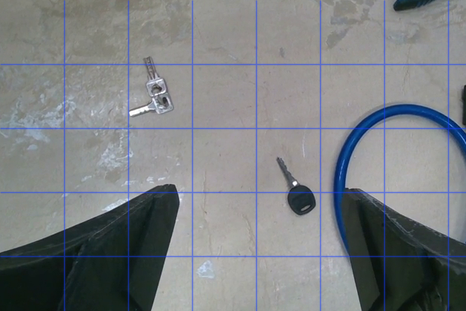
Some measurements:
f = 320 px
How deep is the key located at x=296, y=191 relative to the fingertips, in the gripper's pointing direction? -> It's 9.8 cm.
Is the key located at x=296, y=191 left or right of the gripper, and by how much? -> Maybe 3.0 cm to the right.
